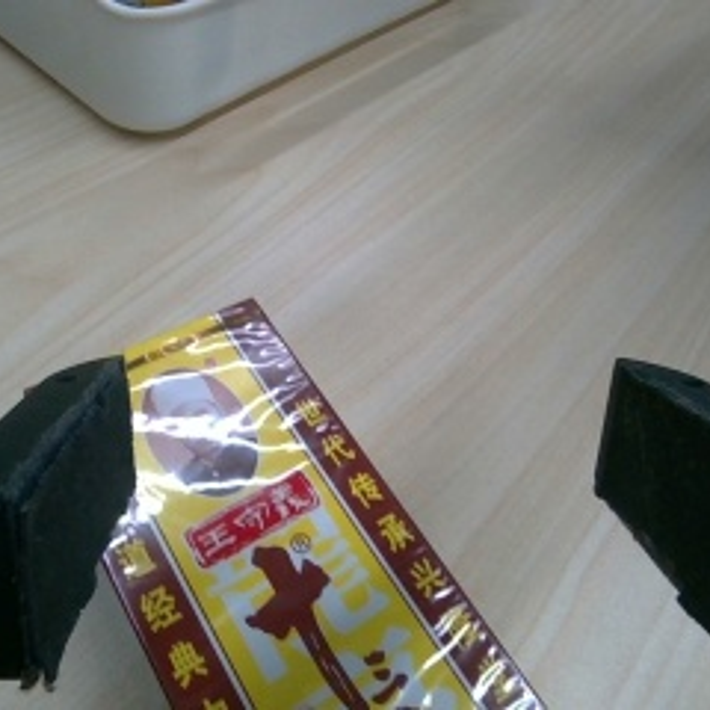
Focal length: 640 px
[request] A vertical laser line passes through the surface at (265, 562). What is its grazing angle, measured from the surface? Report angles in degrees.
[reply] 88 degrees
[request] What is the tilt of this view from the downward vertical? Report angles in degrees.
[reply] 35 degrees
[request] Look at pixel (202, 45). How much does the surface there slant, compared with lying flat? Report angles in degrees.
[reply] 86 degrees
